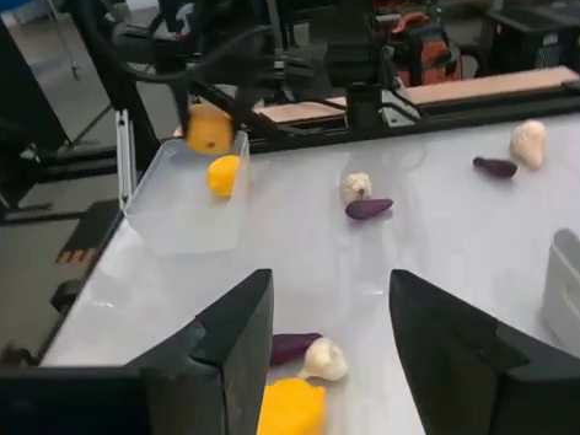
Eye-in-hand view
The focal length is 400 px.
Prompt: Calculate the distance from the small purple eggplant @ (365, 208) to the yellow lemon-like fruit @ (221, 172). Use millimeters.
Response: 192 millimeters

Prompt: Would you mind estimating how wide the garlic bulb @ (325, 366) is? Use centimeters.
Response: 3.2 centimeters

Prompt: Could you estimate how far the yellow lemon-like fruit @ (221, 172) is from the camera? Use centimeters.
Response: 52.2 centimeters

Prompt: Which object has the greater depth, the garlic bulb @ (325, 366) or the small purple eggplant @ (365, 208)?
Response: the small purple eggplant

